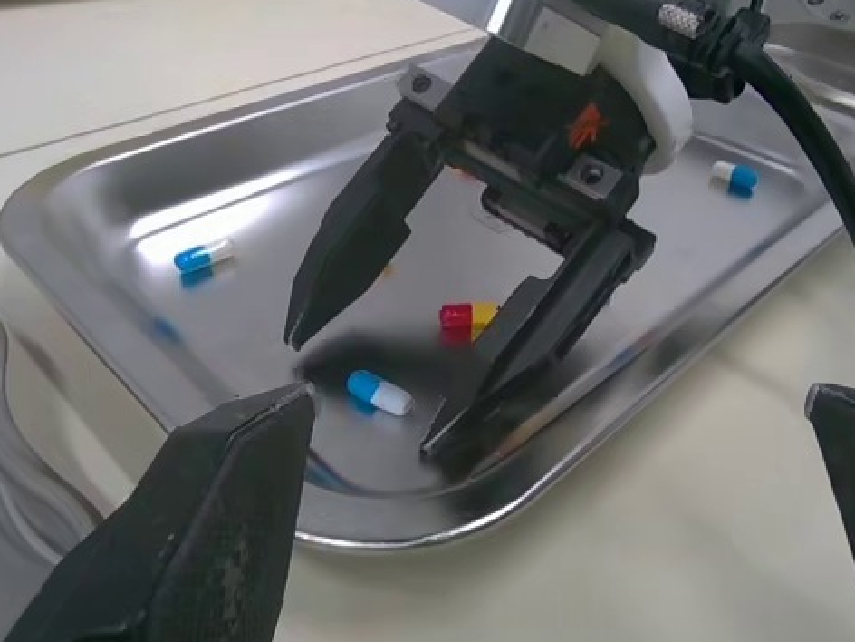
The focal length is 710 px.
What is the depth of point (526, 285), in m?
0.190
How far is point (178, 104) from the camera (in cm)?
34.3
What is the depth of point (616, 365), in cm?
21.8
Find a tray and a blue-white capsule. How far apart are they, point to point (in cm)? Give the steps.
Tray: pixel (95, 229), depth ≈ 24.0 cm
Blue-white capsule: pixel (196, 258), depth ≈ 24.4 cm
Offset in the image plane ≈ 3.5 cm
Depth offset = 24.4 − 24.0 = 0.4 cm
Total distance = √(offset in the image plane² + depth offset²) = √(3.5² + 0.4²) = 3.5 cm
